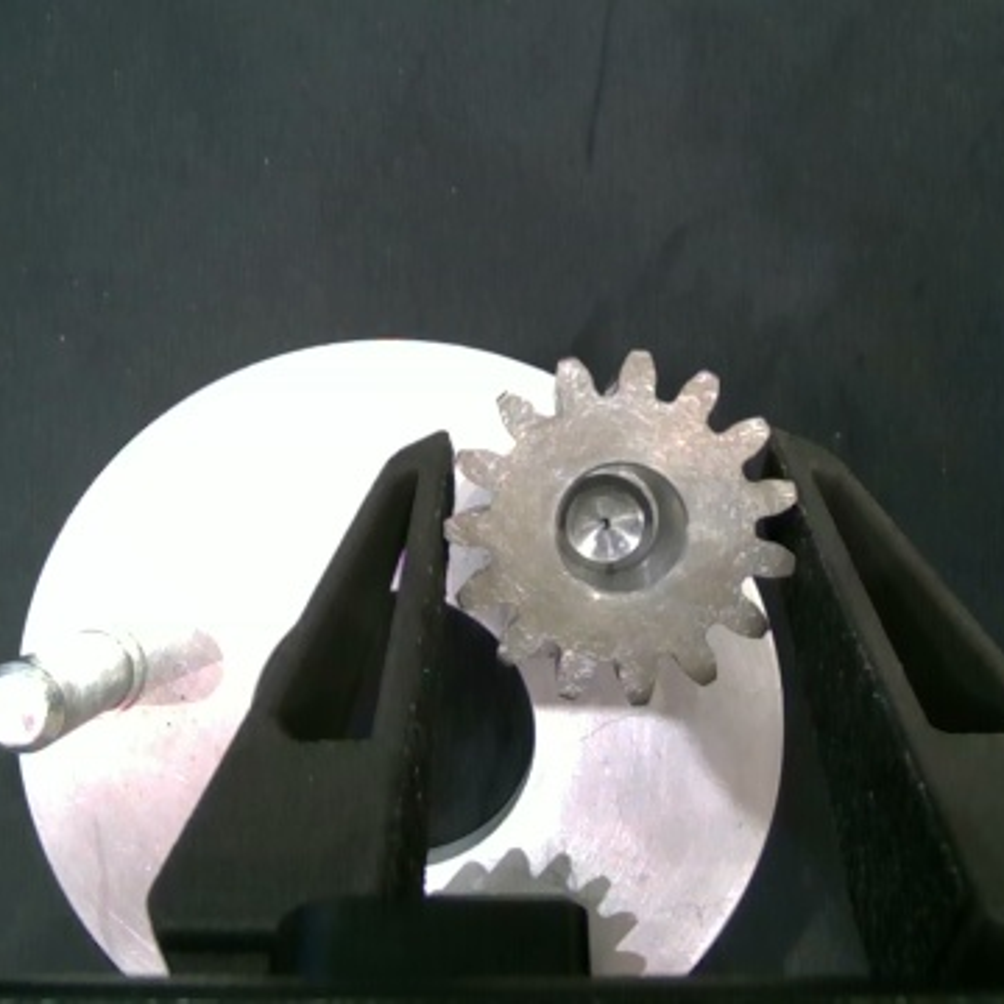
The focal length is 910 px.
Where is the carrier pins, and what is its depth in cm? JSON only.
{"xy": [93, 679], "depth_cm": 14.6}
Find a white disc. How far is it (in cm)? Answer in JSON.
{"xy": [121, 810], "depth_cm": 16.6}
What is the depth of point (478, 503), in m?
0.111
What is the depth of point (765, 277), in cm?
15.7
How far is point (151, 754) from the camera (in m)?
0.165
